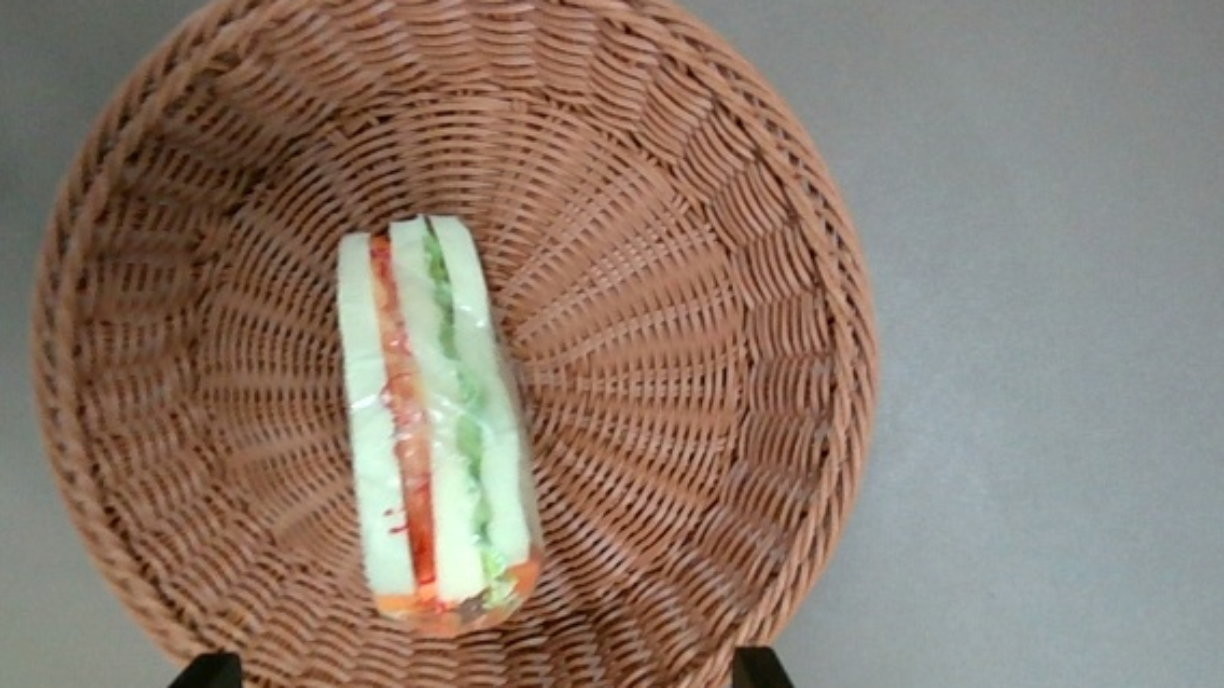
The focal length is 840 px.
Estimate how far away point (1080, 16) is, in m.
0.307
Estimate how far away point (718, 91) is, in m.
0.264
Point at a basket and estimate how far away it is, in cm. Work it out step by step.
Position in the image: (496, 83)
Opposite edges: (35, 354), (873, 354)
Span in pixels = 873 − 35 = 838 px
Actual span ≈ 28.5 cm
Distance = focal length × actual span ÷ span in pixels = 840 × 28.5 ÷ 838 = 28.6 cm
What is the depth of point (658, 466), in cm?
33.0
